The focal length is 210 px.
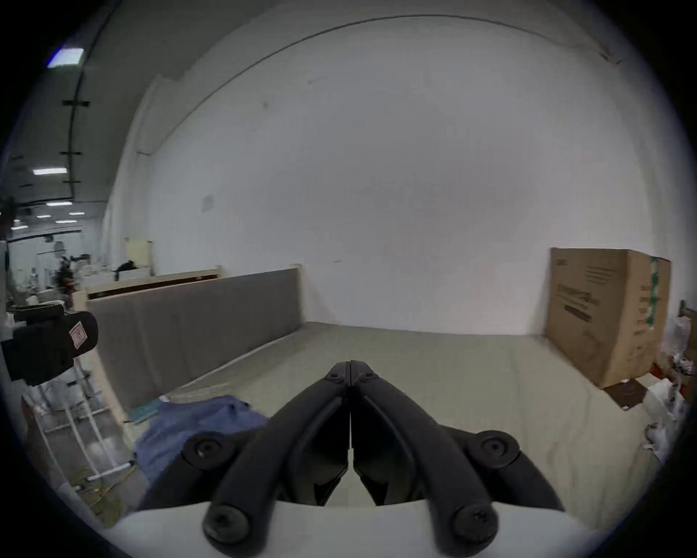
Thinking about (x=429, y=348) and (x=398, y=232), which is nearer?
(x=429, y=348)

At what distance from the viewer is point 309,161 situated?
47.91 inches

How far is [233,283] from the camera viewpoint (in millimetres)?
810

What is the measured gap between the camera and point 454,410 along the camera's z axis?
457mm

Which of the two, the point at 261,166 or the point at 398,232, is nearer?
the point at 398,232

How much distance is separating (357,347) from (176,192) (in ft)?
9.896

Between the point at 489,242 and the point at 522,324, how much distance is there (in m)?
0.507

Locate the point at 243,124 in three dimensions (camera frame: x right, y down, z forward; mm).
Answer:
(-992, -1473, 1425)

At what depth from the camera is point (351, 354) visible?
0.869m

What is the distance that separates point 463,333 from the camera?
100.1 cm

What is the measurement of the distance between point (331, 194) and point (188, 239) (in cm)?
184.9

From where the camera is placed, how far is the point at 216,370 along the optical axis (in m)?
0.670

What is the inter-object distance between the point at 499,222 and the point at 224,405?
138.5cm

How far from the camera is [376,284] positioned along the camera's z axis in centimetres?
116.0

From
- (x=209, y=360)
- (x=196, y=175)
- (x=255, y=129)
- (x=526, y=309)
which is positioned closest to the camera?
(x=209, y=360)

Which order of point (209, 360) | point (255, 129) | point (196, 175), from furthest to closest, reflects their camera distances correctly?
point (196, 175) → point (255, 129) → point (209, 360)

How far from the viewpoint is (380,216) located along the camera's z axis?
1101mm

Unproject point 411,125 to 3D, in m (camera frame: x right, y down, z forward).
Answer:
(0.364, -0.893, 0.946)

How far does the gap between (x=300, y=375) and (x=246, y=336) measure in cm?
34.6

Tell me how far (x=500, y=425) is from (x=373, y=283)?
927 mm

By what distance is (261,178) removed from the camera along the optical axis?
138.1cm

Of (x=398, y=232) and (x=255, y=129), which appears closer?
(x=398, y=232)

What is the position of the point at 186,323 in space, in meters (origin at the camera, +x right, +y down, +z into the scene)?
(-0.583, 0.158, 0.583)
